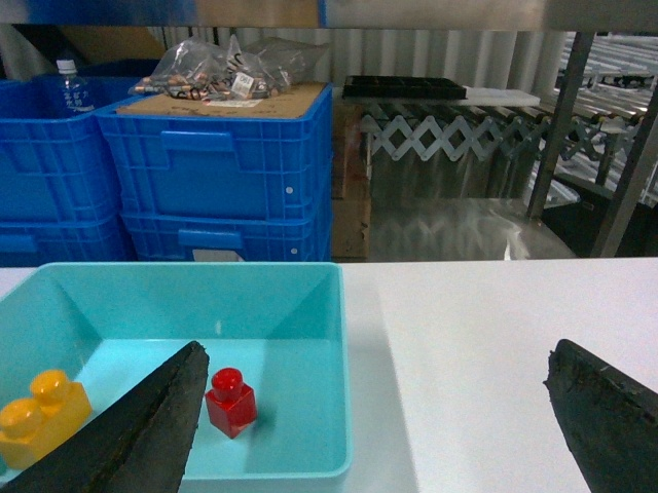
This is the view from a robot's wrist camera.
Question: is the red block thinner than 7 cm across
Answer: yes

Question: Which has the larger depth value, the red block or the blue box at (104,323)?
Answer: the blue box

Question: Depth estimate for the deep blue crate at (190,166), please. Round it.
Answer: around 62 cm

